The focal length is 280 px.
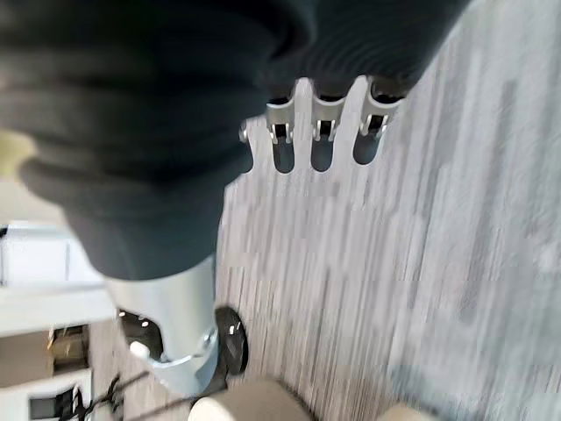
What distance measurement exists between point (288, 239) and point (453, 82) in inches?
25.99

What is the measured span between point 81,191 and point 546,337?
0.753 m

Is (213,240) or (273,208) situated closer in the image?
(213,240)

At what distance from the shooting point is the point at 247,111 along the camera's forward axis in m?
0.066

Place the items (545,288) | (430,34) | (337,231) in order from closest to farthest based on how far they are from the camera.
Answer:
(430,34) < (545,288) < (337,231)

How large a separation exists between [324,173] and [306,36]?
88.9 cm

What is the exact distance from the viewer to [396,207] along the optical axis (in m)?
0.738

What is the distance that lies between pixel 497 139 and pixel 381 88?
66.4 centimetres

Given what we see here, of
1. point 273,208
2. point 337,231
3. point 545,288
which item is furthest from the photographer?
point 273,208

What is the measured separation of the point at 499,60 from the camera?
0.576 meters

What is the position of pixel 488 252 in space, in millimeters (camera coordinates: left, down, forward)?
(-466, 55, 587)

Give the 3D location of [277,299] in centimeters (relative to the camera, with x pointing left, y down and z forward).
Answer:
(-4.0, 29.0, 108.9)

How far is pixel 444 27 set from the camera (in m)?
0.069

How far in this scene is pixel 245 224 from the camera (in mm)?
1270

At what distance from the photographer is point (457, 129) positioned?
63.6cm

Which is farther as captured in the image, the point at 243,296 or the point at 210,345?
the point at 243,296

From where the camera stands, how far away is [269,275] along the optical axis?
3.699 ft

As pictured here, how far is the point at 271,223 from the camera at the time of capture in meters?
1.131

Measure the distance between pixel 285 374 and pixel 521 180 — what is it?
0.927 meters

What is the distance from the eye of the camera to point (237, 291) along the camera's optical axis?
4.274 ft

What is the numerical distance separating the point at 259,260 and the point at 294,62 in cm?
113.1

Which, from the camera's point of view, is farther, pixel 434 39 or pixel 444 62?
pixel 444 62

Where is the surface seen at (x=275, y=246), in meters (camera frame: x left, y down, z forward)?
(-0.034, 0.082, 1.107)
